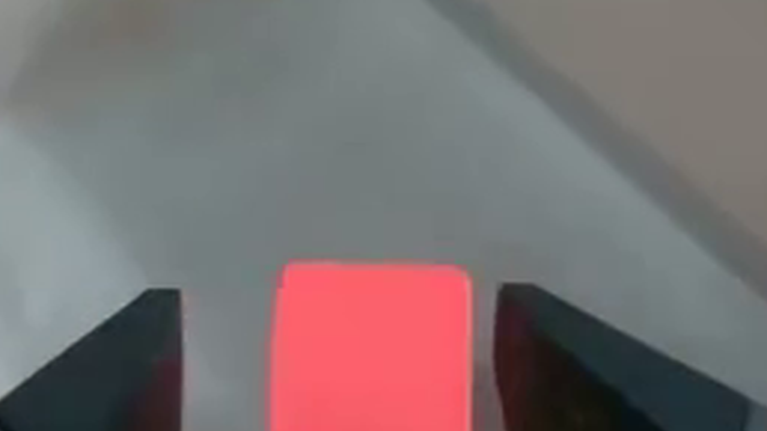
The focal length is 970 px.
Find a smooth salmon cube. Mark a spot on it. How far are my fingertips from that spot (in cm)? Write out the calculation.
Where the fingertips would meet: pixel (347, 326), depth ≈ 10.9 cm
Smooth salmon cube: pixel (373, 370), depth ≈ 14.4 cm
Forward = object depth - fingertip depth = 14.4 - 10.9 = 3.5 cm
Right of the fingertips ≈ 0.7 cm
Down from the fingertips ≈ 1.3 cm
Straight-line distance = sqrt(forward^2 + right^2 + down^2) = sqrt(3.5^2 + 0.7^2 + 1.3^2) = 3.8 cm
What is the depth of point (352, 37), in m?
0.238
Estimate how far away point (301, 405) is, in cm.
14.3
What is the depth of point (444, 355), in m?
0.144
